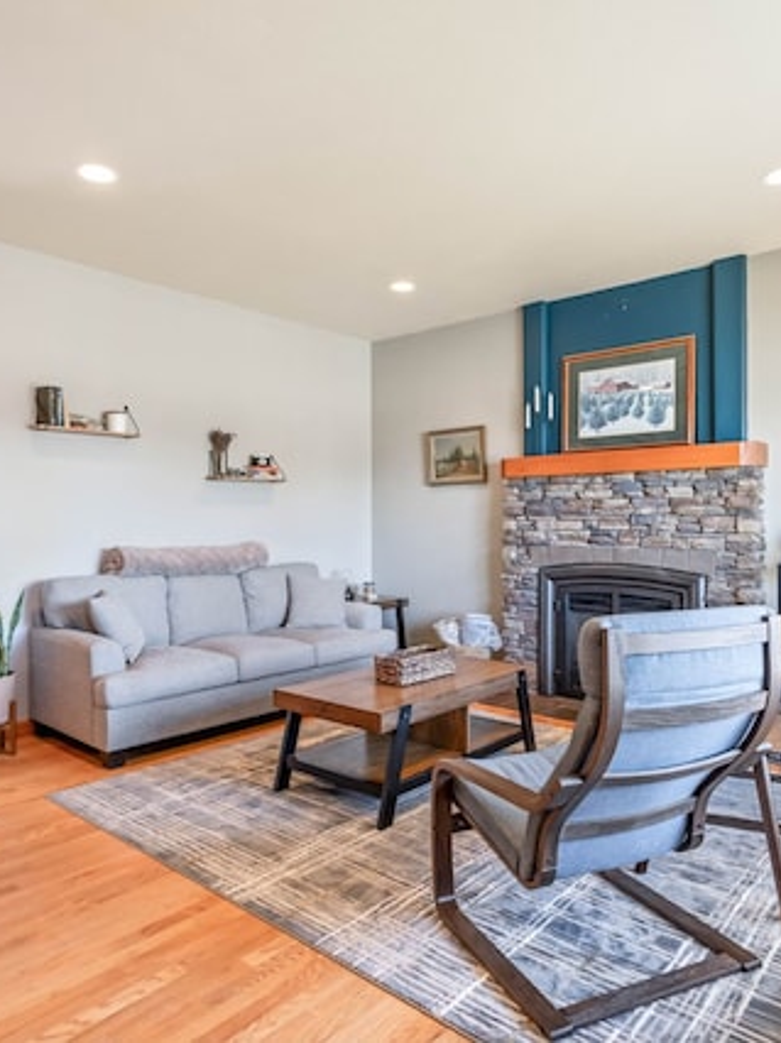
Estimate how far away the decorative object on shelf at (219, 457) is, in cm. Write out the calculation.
Edge pixels: (220, 428), (220, 479)
Real size: about 36.3 cm
Apparent size = 479 - 428 = 51 px
Focal length: about 730 px
Depth = focal length * real size / apparent size = 730 * 36.3 / 51 = 519.6 cm
